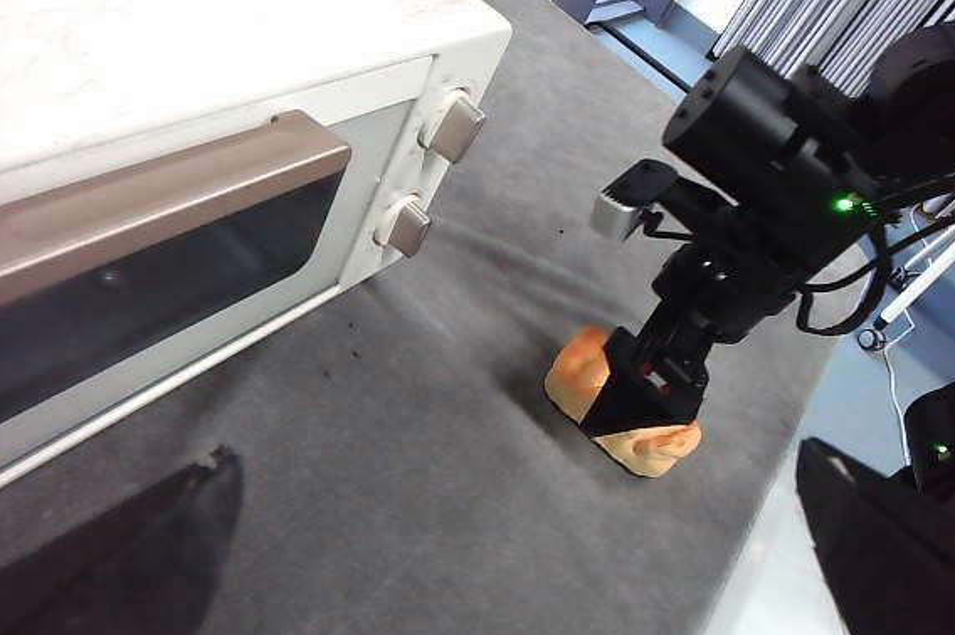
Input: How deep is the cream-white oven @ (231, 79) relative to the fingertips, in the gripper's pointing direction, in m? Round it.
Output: 0.16m.
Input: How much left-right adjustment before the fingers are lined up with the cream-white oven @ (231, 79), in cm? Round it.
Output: Left by 10cm.
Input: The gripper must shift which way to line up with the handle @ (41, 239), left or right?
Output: Left.
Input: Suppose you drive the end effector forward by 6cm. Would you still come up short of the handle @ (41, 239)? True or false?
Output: True.
